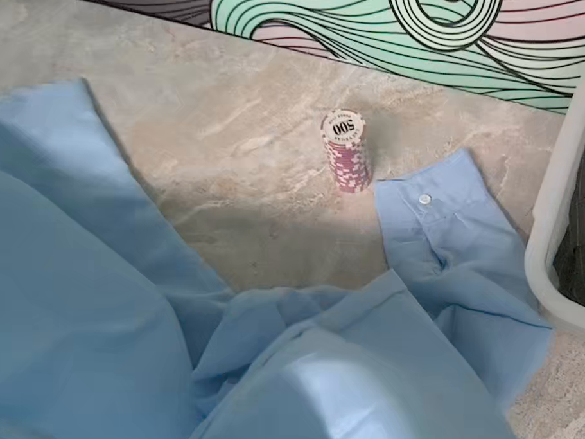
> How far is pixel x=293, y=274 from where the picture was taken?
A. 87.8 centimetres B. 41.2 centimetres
B.
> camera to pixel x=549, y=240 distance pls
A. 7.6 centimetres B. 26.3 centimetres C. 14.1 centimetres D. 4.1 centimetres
B.
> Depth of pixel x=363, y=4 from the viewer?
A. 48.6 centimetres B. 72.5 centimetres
A.
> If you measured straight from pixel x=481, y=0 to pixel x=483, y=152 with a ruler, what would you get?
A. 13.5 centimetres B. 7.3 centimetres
A.
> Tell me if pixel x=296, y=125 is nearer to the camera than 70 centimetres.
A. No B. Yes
B.
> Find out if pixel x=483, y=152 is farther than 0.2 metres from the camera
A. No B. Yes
B.
